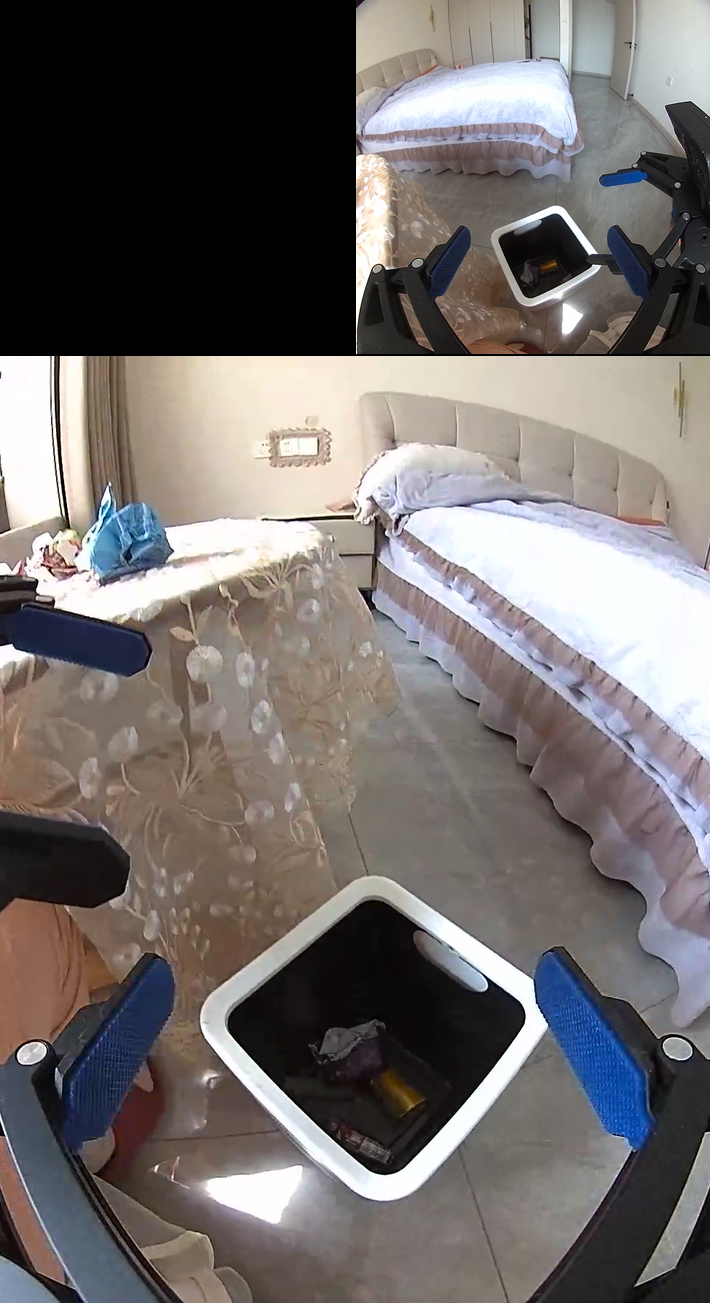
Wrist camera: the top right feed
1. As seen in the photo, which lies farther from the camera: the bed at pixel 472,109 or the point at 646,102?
the point at 646,102
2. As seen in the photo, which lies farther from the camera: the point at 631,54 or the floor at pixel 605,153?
the point at 631,54
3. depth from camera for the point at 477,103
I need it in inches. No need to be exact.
25 inches
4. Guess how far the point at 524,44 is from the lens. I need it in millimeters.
2284 millimeters
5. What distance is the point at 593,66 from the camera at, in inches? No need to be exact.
125 inches
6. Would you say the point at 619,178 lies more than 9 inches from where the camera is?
no
